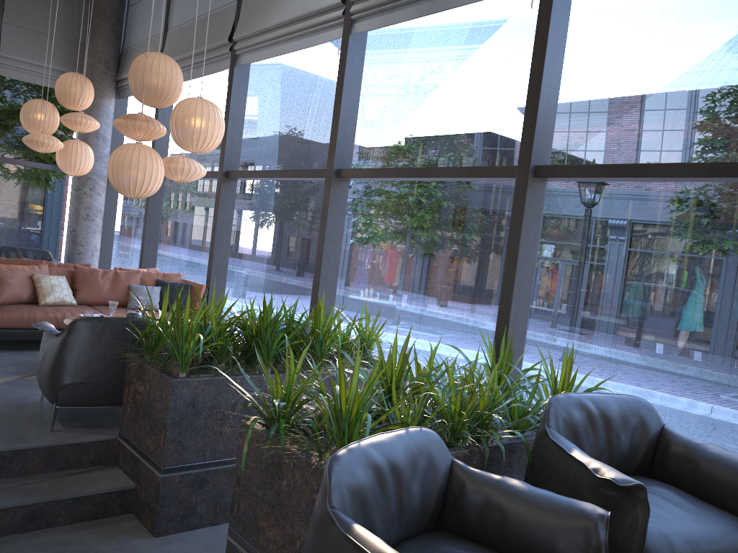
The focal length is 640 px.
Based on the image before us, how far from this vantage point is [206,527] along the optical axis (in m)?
4.15

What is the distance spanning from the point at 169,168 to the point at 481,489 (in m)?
4.43

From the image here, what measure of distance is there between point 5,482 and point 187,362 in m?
1.24

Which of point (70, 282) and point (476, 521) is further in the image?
point (70, 282)

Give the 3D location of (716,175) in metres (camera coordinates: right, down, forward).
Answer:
(1.74, -0.51, 3.21)

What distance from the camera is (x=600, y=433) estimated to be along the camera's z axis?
307cm

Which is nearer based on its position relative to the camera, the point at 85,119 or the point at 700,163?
the point at 700,163

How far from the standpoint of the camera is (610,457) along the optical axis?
309cm

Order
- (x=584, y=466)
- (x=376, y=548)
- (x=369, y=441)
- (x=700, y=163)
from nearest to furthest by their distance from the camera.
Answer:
(x=376, y=548)
(x=369, y=441)
(x=584, y=466)
(x=700, y=163)

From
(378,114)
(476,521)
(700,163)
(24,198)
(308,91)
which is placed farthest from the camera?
(24,198)

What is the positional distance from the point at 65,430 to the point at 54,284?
9.50 ft

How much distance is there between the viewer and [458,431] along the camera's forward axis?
2.96 m

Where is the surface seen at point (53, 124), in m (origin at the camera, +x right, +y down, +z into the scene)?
(-4.12, -1.98, 8.35)

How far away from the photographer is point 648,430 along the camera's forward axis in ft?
10.4

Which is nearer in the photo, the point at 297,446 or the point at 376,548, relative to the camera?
the point at 376,548

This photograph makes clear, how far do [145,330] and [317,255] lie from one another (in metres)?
2.15

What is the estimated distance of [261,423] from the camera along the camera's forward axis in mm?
2949

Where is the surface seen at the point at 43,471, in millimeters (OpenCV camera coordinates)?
(-1941, 1163, 3813)

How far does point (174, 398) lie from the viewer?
354cm

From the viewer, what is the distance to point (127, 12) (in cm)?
990

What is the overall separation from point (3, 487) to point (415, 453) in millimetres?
2564

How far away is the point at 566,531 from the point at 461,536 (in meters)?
0.42

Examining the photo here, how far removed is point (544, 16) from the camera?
3987 mm
